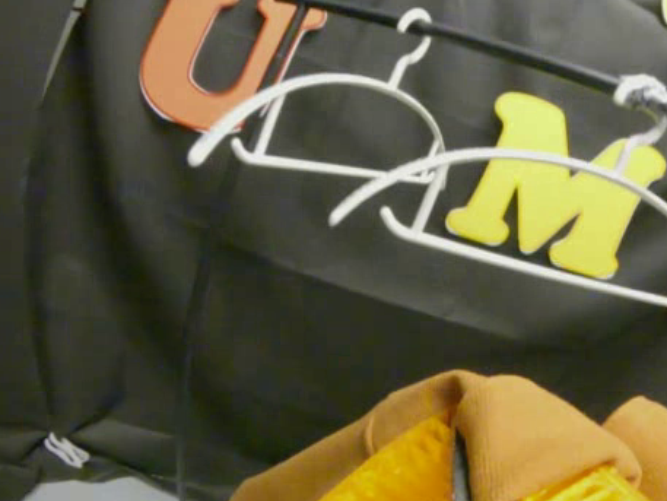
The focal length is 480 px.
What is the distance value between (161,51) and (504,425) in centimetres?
82.0

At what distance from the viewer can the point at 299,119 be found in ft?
2.36

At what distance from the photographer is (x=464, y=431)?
0.383 ft

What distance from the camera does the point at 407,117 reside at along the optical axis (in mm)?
697

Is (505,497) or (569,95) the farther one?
(569,95)

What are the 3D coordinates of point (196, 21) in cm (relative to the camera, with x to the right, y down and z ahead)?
(-26.5, -41.7, 69.0)

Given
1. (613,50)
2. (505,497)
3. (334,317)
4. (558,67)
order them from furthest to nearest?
(334,317) > (613,50) > (558,67) > (505,497)

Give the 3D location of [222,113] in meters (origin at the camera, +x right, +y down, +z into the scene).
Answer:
(-0.196, -0.245, 0.736)

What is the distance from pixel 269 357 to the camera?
2.957 feet

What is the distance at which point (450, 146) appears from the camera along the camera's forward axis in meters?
0.70

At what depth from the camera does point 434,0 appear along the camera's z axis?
64.0 centimetres

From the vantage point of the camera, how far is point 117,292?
0.92 m

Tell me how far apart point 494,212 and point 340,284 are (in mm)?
296

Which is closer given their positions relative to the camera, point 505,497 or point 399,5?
point 505,497

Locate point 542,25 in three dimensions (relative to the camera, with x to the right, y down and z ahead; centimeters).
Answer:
(31.7, -41.8, 62.2)

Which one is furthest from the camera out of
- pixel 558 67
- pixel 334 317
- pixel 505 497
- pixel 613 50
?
pixel 334 317

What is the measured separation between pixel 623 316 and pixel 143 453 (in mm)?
1277

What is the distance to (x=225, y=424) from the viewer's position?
102.0 cm

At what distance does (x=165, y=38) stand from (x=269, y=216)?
0.40 m

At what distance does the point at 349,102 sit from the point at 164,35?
36.8 centimetres

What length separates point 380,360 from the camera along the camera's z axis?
87.1cm

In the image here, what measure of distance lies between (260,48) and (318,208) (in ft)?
1.02

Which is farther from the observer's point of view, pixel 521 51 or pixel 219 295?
pixel 219 295
